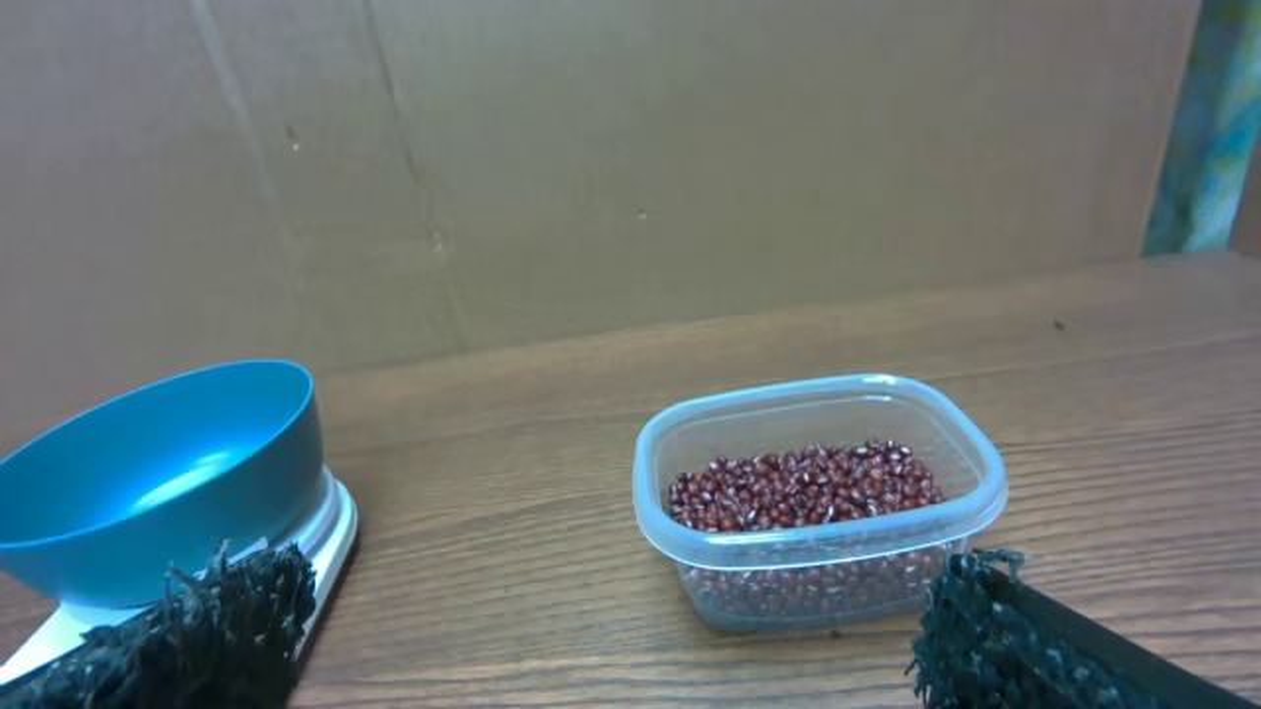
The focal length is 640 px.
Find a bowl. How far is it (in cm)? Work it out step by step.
Location: (842, 572)
Opposite edges: (642, 530), (1002, 474)
Apparent size = √((1002 − 642)² + (530 − 474)²) = 364 px
True size ≈ 15.0 cm
Distance from the camera = focal length × true size ÷ apparent size = 640 × 15.0 ÷ 364 = 26.4 cm
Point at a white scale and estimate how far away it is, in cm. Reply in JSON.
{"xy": [326, 532], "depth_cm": 37.0}
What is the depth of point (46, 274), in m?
0.615
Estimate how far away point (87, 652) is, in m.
0.062
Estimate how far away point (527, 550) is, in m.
0.373
